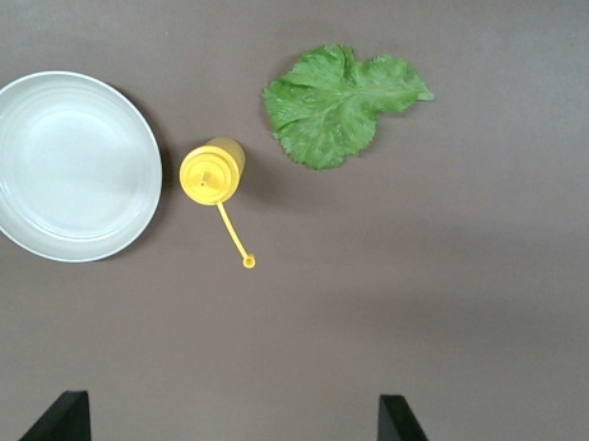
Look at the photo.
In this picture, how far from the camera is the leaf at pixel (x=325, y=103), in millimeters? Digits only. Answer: 507
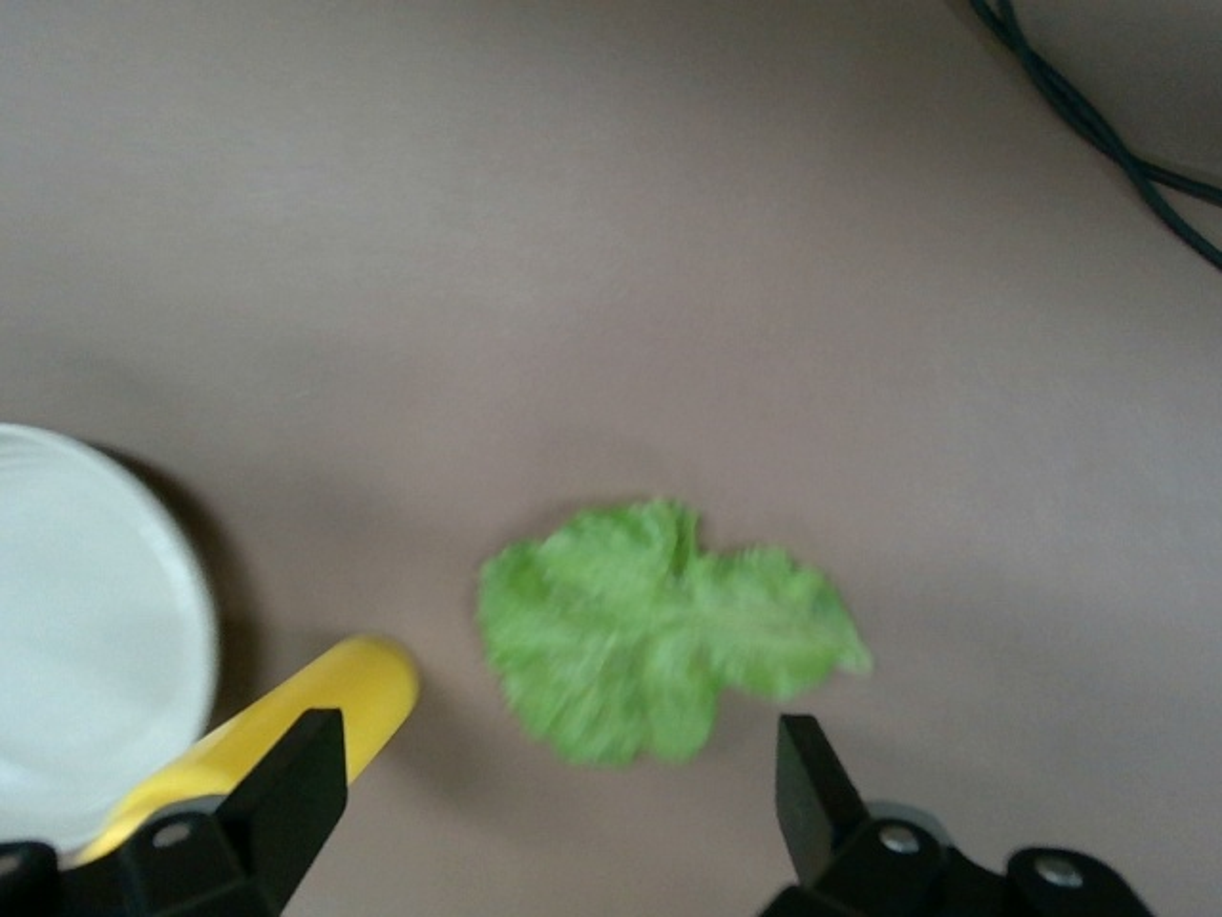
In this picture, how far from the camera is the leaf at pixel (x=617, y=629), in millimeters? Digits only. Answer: 324
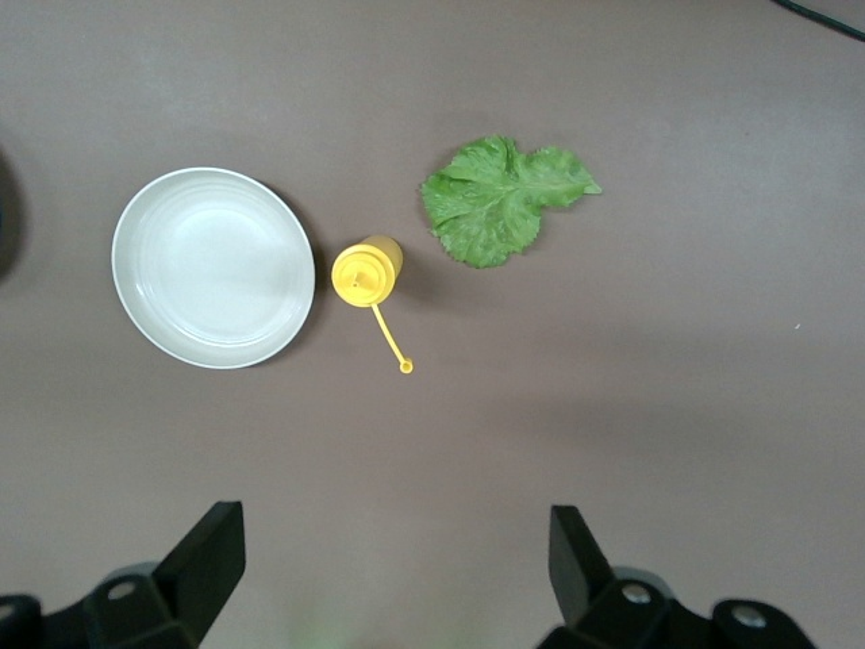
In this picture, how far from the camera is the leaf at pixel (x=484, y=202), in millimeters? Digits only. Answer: 509
